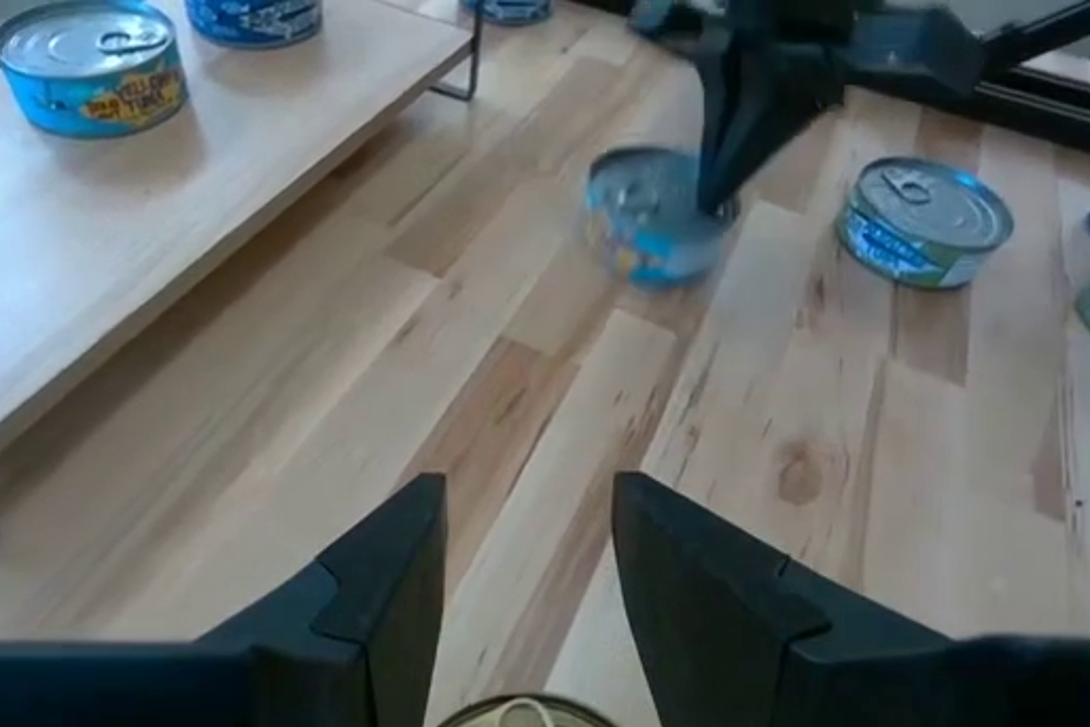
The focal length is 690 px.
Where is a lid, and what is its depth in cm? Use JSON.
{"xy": [73, 39], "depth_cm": 34.2}
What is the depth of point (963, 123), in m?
0.527
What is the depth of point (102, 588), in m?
0.250
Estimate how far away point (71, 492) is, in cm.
27.2
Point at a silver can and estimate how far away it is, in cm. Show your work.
Position in the image: (925, 221)
Edges: (853, 188), (989, 256)
Size in the image = √((989 − 853)² + (256 − 188)²) = 152 px
Physical size ≈ 8.0 cm
Depth = focal length × physical size / size in the image = 690 × 8.0 / 152 = 36.3 cm
